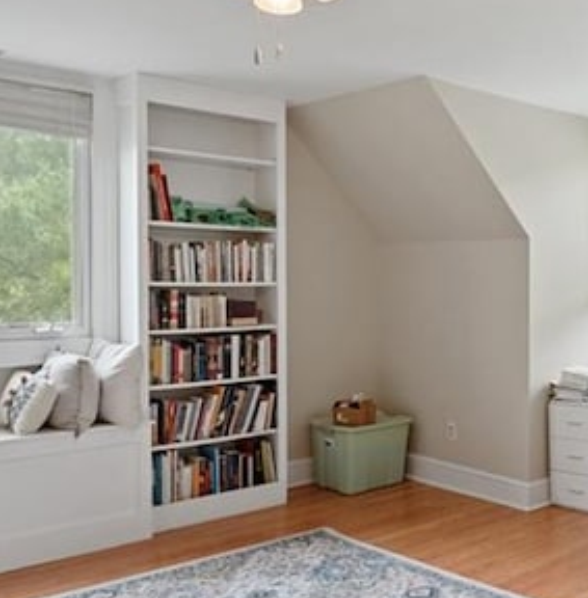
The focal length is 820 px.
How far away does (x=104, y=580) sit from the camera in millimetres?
3602

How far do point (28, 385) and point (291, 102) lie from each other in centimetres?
233

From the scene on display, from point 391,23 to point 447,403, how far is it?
2.75 metres

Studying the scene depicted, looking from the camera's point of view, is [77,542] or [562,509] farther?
[562,509]

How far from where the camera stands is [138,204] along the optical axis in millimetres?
4189

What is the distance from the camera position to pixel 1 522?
367 cm

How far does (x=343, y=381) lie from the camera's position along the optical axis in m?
5.68

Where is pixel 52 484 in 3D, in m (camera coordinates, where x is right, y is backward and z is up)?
(-1.15, -3.83, -0.88)

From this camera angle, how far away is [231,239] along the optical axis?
4.89 meters

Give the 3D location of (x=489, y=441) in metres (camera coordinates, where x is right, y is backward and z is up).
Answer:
(1.18, -5.17, -0.86)

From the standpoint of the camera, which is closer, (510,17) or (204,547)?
(510,17)

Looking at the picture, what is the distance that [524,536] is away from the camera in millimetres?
4410

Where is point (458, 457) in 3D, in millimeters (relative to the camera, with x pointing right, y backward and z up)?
(1025, -5354, -1001)

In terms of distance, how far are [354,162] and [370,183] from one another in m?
0.19

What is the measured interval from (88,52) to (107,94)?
52 centimetres

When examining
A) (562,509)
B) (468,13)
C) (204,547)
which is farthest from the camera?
(562,509)

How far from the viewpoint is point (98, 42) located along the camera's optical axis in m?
3.63

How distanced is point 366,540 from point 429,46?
2.44 m

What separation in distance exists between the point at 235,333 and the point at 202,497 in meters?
0.93

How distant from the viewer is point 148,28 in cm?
342

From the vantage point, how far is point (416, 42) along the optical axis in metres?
3.73

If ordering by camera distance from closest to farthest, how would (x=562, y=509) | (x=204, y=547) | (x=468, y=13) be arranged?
(x=468, y=13) < (x=204, y=547) < (x=562, y=509)

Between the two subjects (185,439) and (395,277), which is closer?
(185,439)
